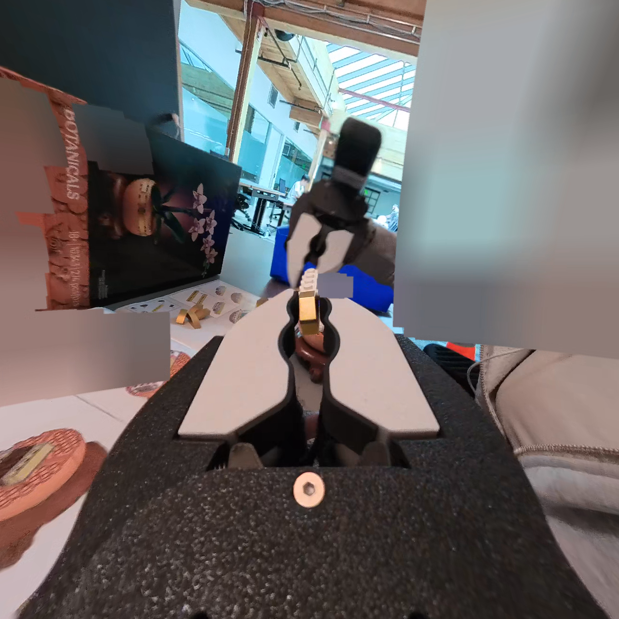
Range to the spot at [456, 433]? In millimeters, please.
It's about 63 mm away.

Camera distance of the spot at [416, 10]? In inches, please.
I'd estimate 128.0 in.

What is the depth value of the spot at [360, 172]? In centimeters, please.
The spot at [360, 172] sits about 28.6 cm away.

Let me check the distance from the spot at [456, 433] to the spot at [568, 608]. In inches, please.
Close to 1.1 in.

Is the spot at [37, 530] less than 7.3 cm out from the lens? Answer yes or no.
No

